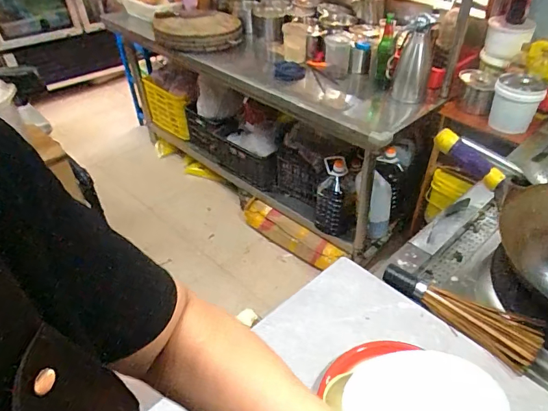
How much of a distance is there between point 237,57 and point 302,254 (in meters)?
0.884

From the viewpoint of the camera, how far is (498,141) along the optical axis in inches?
55.12

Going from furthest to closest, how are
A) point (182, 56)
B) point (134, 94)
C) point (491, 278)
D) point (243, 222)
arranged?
point (134, 94)
point (243, 222)
point (182, 56)
point (491, 278)

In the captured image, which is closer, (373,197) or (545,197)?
(545,197)

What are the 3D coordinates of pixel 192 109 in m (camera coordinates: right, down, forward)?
(-0.393, -0.469, 2.152)

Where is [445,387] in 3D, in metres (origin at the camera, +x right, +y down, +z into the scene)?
(0.246, 0.262, 0.552)

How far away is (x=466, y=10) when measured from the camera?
1.378 metres

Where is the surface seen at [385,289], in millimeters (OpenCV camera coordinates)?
(220, 167, 788)

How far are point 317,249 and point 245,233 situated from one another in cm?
40.1

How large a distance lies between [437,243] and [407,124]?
0.594m

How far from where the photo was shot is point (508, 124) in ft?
4.310

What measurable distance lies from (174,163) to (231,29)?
927 millimetres

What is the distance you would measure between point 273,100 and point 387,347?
1102mm

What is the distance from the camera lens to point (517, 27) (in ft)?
4.279

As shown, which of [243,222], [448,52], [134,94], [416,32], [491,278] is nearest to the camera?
[491,278]

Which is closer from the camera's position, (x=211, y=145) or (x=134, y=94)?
(x=211, y=145)

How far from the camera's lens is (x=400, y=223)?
5.868 feet

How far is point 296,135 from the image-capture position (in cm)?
179.5

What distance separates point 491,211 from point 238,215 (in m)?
1.288

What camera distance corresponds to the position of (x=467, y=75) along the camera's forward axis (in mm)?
1333

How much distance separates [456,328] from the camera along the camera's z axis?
707mm

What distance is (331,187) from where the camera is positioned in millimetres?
1690

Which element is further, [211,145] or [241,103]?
[211,145]
